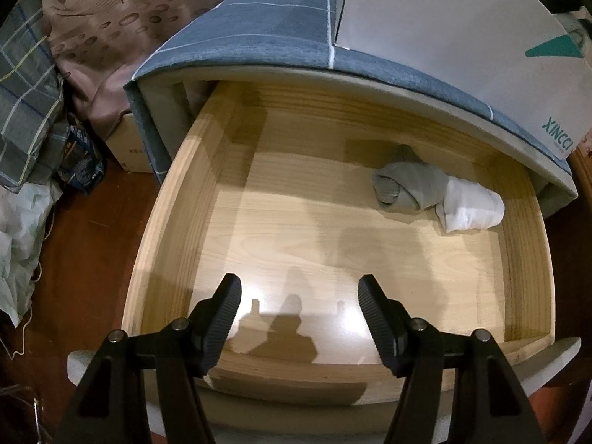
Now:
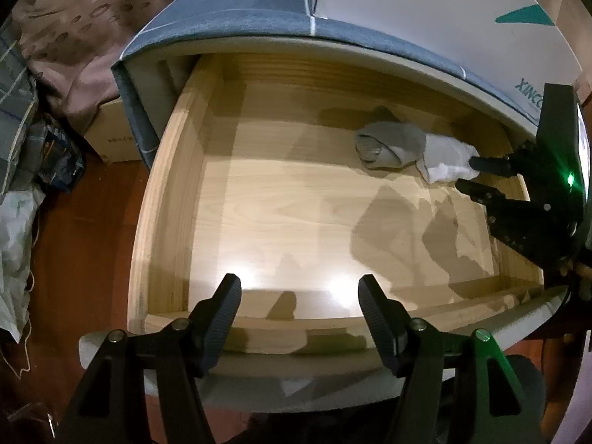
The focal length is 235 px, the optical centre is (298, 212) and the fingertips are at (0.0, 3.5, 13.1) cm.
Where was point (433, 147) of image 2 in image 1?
[454, 192]
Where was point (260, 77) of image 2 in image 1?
[280, 105]
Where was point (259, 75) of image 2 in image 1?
[279, 103]
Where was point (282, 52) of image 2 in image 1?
[299, 84]
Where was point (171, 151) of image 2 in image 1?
[180, 176]
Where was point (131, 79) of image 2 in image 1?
[144, 100]
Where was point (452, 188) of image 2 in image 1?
[470, 236]
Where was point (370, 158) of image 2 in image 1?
[388, 201]
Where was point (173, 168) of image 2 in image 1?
[181, 192]
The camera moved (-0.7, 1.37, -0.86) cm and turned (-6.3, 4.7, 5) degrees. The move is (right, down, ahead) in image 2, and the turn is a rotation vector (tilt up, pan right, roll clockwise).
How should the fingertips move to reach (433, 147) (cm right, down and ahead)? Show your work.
Match in image 1: (454, 192)
Lens distortion: too large to triangulate
Depth by eye ≈ 23.3 cm
Right of the camera ≈ 15.6 cm
Down from the camera ≈ -7.6 cm
Offset = (right, down, depth) - fingertips = (15.6, -7.6, 23.3) - (0.0, 3.5, 13.1) = (15.6, -11.1, 10.2) cm
Between the fingers? no
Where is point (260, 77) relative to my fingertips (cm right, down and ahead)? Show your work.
Match in image 1: (280, 105)
Lens distortion: too large to triangulate
Depth by eye ≈ 26.9 cm
Right of the camera ≈ -5.0 cm
Down from the camera ≈ -17.7 cm
Offset = (right, down, depth) - fingertips = (-5.0, -17.7, 26.9) - (0.0, 3.5, 13.1) = (-5.0, -21.2, 13.8) cm
Between the fingers? no
